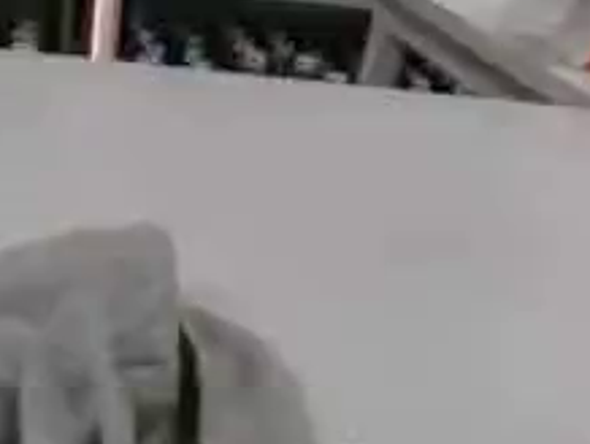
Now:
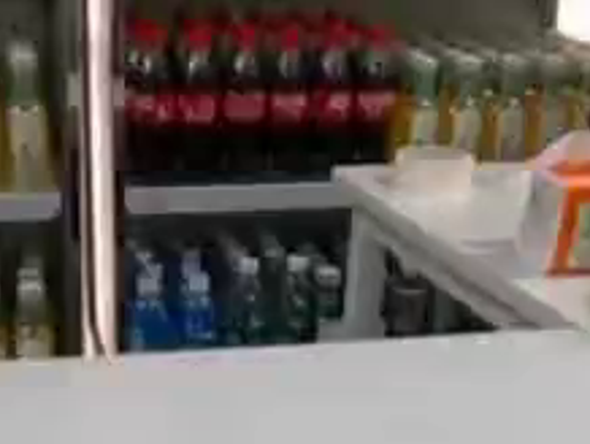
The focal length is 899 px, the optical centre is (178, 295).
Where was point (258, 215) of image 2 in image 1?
[272, 6]
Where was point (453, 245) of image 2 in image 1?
[488, 32]
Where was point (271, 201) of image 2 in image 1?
out of view
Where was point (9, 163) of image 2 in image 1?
out of view
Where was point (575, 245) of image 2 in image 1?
out of view
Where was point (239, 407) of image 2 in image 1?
[261, 122]
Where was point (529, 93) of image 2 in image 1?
out of view
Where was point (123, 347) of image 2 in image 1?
hidden
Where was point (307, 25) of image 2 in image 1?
out of view
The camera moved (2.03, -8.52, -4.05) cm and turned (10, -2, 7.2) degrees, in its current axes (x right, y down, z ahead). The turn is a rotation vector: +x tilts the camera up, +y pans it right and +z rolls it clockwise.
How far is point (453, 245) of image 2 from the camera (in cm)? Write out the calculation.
Match in image 1: (488, 32)
Lens distortion: small
Corrected for the turn = (488, 32) rotated by (-10, 2, -7.2) degrees = (486, 156)
Shift in y = 156 − 245 = -89 px
Pixels from centre = 156 − 295 = -139 px
Depth = (focal length × move down − pixels from centre × move ahead) ÷ shift = (899 × (-8.52) − (-139) × (-4.05)) ÷ (-89) = (-7659.48 − 562.95) ÷ (-89) = -8222.43 ÷ (-89) = 92.4 cm
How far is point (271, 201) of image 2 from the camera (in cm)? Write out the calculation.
Match in image 1: out of view, so can't triangulate
Estimated depth ≈ 139.2 cm
